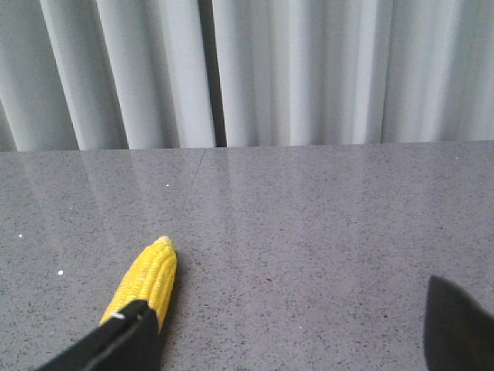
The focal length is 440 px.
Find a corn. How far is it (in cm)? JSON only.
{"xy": [149, 280], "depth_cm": 40.8}
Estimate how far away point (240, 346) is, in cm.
39.8
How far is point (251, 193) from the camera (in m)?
0.639
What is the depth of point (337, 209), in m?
0.595
